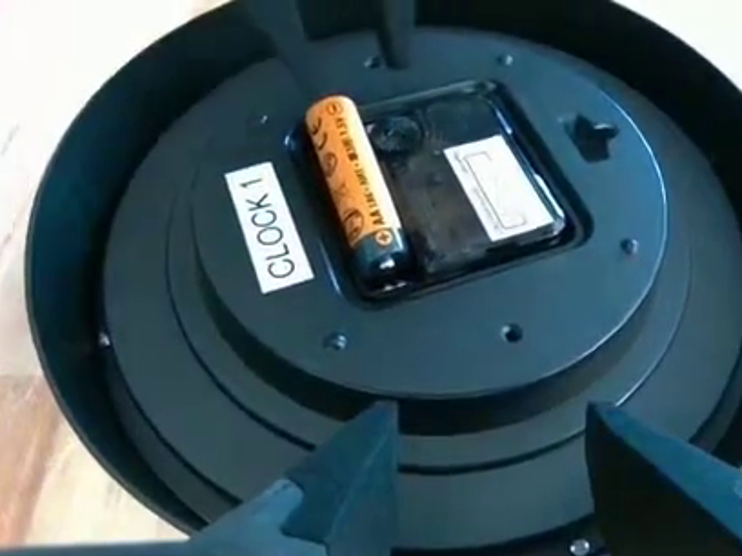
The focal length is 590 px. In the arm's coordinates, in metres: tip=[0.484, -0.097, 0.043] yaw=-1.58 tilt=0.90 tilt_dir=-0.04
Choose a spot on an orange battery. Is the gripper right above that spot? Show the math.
Orange battery: pixel (351, 191)
Spot straight below the gripper: (487, 480)
Error right in the image ≈ -0.035 m
Error up in the image ≈ 0.068 m
Image right, in the arm's axes = (cos(yaw), sin(yaw)) = (cos(-1.58), sin(-1.58)) = (-0.009, -1.000)
Image up, in the arm's axes = (-sin(yaw), cos(yaw)) = (1.000, -0.009)
Move = error right × image right + error up × image up = -0.035 × (-0.009, -1.000) + 0.068 × (1.000, -0.009) = (0.068, 0.034) m
Goal = tip + move = (0.484, -0.097) + (0.068, 0.034) = (0.552, -0.063) m
Distance to move = √(0.068² + 0.034²) = 0.076 m
Lined up (within 0.02 m)? 0.076 ≥ 0.02, so no
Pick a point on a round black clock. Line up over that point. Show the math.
Round black clock: pixel (411, 289)
Spot straight below the gripper: (487, 480)
Error right in the image ≈ -0.019 m
Error up in the image ≈ 0.042 m
Image right, in the arm's axes = (cos(yaw), sin(yaw)) = (cos(-1.58), sin(-1.58)) = (-0.009, -1.000)
Image up, in the arm's axes = (-sin(yaw), cos(yaw)) = (1.000, -0.009)
Move = error right × image right + error up × image up = -0.019 × (-0.009, -1.000) + 0.042 × (1.000, -0.009) = (0.042, 0.019) m
Goal = tip + move = (0.484, -0.097) + (0.042, 0.019) = (0.526, -0.078) m
Distance to move = √(0.042² + 0.019²) = 0.046 m
Lined up already (within 0.02 m)? 0.046 ≥ 0.02, so no
